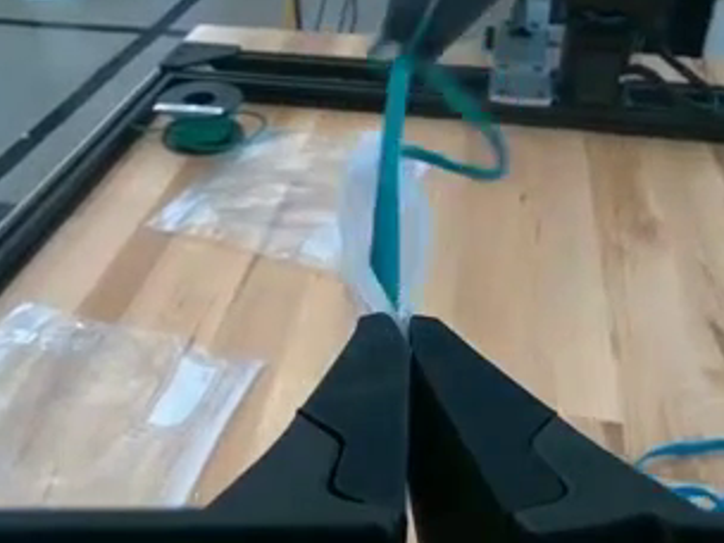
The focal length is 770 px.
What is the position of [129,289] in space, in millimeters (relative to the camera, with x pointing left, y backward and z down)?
(142, -469, 11)

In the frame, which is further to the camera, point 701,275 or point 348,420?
point 701,275

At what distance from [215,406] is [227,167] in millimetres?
243

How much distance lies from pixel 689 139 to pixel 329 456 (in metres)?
0.634

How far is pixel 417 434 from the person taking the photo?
8.7 centimetres

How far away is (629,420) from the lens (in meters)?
0.394

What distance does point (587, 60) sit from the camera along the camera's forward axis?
2.031ft

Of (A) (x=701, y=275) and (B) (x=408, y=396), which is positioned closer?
(B) (x=408, y=396)

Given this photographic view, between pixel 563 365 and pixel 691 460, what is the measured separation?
3.09 inches

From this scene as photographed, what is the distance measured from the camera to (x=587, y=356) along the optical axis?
1.413 feet

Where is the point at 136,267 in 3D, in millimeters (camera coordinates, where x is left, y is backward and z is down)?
(143, -487, -3)

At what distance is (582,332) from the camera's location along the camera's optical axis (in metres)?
0.445

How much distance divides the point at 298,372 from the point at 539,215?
0.726 feet

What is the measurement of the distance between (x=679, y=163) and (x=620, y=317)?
0.682ft

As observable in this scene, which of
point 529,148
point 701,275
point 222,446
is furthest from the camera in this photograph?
point 529,148

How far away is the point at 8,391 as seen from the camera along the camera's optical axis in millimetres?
396

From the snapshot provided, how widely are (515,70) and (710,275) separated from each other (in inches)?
10.76

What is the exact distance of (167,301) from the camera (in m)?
0.461

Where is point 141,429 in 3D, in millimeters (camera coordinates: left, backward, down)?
(109, -382, 78)

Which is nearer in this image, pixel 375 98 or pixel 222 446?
pixel 222 446

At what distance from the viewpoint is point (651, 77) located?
0.653 metres

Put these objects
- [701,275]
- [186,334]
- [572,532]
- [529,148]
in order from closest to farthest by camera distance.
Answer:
[572,532] < [186,334] < [701,275] < [529,148]

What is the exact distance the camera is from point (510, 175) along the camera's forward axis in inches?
22.92
